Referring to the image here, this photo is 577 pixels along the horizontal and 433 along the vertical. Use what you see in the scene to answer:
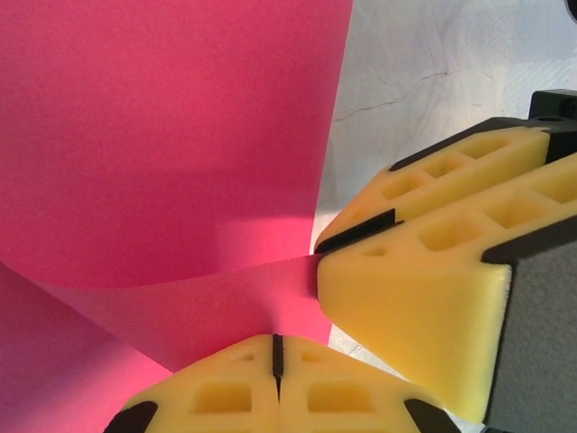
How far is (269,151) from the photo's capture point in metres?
0.116

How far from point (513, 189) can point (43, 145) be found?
0.305 ft

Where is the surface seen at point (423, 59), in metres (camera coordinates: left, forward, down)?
(-0.057, 0.166, -0.067)

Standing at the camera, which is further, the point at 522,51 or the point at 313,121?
the point at 522,51

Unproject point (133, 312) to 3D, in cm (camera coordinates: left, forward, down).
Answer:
(3.0, 7.5, 1.9)

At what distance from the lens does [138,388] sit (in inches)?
3.84

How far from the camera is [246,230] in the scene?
11.5 centimetres

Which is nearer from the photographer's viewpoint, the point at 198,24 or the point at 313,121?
the point at 198,24

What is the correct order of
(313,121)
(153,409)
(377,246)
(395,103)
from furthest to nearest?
(395,103) → (313,121) → (377,246) → (153,409)

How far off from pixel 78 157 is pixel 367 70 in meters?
0.104

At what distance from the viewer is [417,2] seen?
0.509ft

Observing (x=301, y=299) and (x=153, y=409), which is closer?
(x=153, y=409)

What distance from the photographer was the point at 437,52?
0.173 metres

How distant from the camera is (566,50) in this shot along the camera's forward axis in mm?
305

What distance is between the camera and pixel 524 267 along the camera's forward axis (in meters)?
0.062

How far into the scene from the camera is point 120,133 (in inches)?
3.27

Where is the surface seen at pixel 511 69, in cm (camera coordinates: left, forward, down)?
(-13.4, 23.6, -8.9)

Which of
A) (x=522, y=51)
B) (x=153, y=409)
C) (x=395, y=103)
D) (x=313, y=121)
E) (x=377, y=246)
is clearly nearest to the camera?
(x=153, y=409)

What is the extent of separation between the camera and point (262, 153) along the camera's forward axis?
11.4 cm

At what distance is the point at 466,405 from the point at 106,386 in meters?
0.079

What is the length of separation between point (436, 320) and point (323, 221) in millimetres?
72

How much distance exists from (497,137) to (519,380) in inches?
2.38

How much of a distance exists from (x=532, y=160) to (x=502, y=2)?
0.164m
